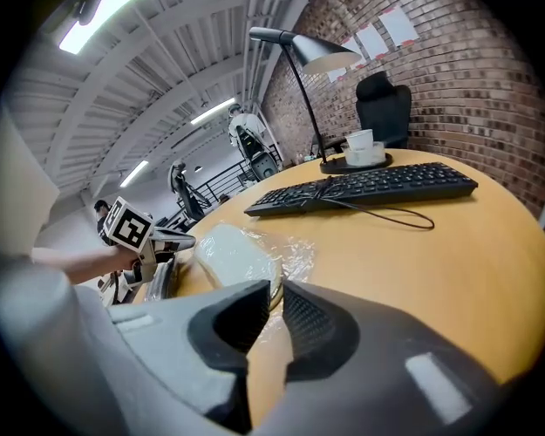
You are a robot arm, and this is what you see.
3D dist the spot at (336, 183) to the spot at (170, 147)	5.37 m.
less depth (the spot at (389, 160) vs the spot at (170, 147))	The spot at (389, 160).
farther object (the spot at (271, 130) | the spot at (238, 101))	The spot at (271, 130).
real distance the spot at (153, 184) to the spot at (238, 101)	4.08 m.
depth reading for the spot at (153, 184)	3.83 m.
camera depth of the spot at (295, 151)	3.45 m.
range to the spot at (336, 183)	0.24 m.
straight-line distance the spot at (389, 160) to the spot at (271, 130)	4.93 m.
